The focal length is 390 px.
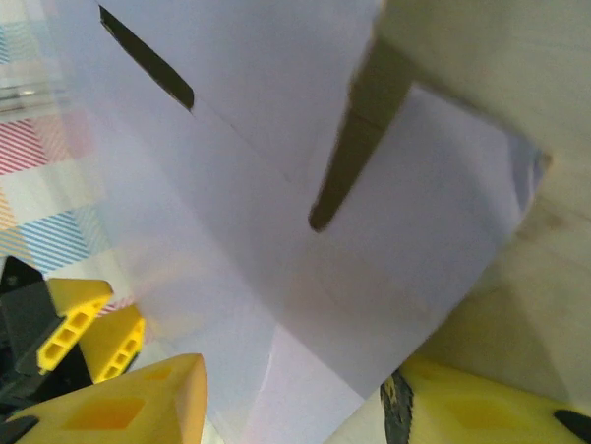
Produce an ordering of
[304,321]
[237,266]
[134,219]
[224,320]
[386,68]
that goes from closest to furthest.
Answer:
[386,68] → [304,321] → [237,266] → [224,320] → [134,219]

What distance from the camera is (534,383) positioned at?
0.226ft

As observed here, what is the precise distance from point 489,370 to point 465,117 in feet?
0.16

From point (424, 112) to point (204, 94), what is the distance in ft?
0.27

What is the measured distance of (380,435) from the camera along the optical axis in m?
0.12

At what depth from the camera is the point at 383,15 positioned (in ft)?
0.22

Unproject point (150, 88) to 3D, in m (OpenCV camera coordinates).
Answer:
(-0.060, -0.055, 0.159)

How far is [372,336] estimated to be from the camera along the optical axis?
0.10 meters

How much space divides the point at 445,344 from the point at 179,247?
15.2 centimetres

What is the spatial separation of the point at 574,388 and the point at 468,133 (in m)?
0.04

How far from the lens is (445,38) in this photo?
60 millimetres

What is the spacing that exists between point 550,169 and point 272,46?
2.54 inches

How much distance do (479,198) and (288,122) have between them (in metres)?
0.05

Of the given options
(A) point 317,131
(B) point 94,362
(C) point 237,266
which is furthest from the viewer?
(B) point 94,362

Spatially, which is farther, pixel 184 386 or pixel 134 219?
pixel 134 219

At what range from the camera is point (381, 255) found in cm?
8.6

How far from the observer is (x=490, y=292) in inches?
2.72

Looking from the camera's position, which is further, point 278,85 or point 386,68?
point 278,85

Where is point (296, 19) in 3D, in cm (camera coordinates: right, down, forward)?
(0.0, -4.3, 8.2)

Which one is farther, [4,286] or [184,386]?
[4,286]

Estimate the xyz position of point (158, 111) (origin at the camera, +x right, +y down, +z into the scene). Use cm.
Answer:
(-5.7, -4.6, 16.1)

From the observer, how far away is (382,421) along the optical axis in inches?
4.38

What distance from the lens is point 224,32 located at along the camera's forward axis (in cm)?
10.5
